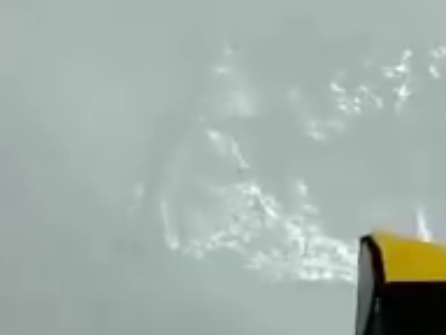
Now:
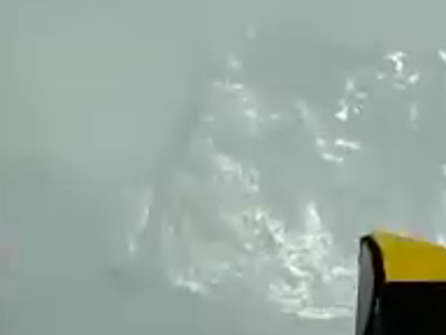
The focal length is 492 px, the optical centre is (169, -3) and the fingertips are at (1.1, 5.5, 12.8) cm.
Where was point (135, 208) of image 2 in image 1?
[132, 199]
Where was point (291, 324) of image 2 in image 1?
[286, 309]
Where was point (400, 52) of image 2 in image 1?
[393, 47]
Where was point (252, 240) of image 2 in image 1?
[248, 235]
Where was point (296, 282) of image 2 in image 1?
[290, 269]
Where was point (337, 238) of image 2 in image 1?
[328, 227]
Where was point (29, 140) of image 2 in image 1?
[29, 130]
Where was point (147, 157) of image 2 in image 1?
[143, 148]
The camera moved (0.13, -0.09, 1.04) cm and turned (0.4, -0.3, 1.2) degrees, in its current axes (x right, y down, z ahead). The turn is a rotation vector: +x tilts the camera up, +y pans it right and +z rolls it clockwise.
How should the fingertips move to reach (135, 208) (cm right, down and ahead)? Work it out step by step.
Same point in image 1: (132, 199)
Lens distortion: too large to triangulate
Depth by eye ≈ 21.3 cm
Right of the camera ≈ -1.6 cm
Down from the camera ≈ 9.8 cm
From the fingertips = (right, down, depth) - fingertips = (-1.6, 9.8, 21.3) - (1.1, 5.5, 12.8) = (-2.7, 4.3, 8.5) cm
Would the fingertips close on that exact spot? no
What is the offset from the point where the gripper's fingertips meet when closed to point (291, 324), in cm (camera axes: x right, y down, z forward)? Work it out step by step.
Same point in image 1: (286, 309)
Lens distortion: too large to triangulate
Depth by eye ≈ 15.6 cm
Right of the camera ≈ 4.7 cm
Down from the camera ≈ 12.6 cm
From the fingertips = (right, down, depth) - fingertips = (4.7, 12.6, 15.6) - (1.1, 5.5, 12.8) = (3.6, 7.1, 2.8) cm
Would the fingertips close on that exact spot? no
